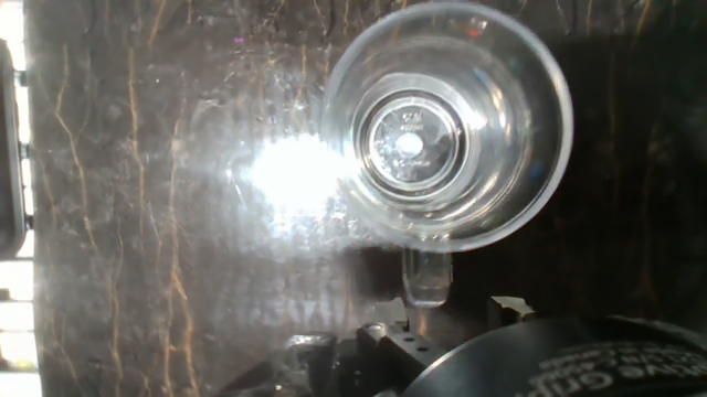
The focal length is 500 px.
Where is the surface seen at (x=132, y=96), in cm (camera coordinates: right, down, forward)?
(-14.1, -6.5, 31.0)

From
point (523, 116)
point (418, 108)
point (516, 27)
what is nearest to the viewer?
point (516, 27)

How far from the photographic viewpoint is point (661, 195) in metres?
0.311

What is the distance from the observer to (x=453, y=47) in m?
0.220

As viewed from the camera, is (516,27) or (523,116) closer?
(516,27)

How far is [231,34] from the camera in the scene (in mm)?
308

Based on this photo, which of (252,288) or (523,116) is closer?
(523,116)

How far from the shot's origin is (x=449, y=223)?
22.1cm

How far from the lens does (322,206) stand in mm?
313

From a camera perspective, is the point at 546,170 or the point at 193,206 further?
the point at 193,206

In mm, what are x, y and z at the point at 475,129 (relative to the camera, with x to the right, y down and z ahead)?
(67, -43, 294)

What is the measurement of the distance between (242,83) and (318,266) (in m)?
0.123

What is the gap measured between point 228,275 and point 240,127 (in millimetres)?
93

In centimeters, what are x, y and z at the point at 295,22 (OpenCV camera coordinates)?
(-4.0, -11.0, 30.7)

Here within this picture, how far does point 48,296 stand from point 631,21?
1.311 feet

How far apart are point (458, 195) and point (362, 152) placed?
6.4cm

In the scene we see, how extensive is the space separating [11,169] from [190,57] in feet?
0.430

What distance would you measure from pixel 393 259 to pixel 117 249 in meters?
0.173

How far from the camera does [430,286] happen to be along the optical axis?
22.4cm

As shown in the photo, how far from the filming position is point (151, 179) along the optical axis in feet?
1.026

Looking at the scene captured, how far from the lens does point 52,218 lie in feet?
1.030

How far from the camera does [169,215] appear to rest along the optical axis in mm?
314

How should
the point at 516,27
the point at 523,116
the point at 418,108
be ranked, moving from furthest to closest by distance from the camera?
the point at 418,108 > the point at 523,116 > the point at 516,27
